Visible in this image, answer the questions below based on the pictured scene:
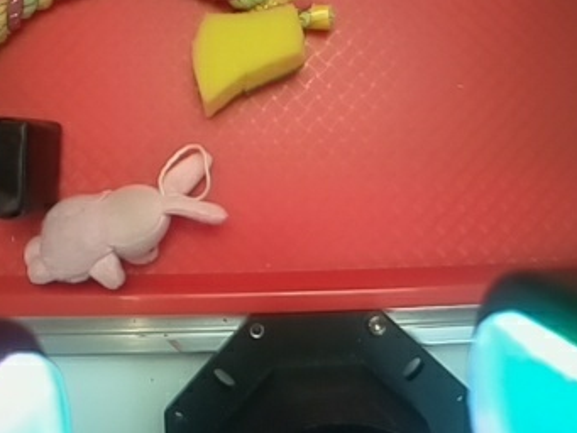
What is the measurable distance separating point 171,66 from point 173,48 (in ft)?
0.033

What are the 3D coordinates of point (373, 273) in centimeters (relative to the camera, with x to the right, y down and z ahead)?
(4.4, 2.9, 29.4)

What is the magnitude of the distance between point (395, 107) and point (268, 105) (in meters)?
0.068

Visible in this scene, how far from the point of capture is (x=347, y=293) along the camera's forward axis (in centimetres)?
28.1

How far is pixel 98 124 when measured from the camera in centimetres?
28.8

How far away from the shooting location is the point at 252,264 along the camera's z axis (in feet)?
0.964

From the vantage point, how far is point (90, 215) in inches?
10.44

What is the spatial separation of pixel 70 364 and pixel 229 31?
0.194 metres

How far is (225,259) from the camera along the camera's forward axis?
293 mm

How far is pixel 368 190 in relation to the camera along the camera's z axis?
296mm

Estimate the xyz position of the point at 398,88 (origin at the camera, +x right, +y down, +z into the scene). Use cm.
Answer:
(5.9, -6.8, 29.5)

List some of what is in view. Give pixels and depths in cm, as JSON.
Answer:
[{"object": "black box", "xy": [19, 168], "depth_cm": 24.8}, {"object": "plush", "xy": [107, 227], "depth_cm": 26.4}]

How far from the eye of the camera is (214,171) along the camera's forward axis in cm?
29.2

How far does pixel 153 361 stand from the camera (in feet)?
0.989
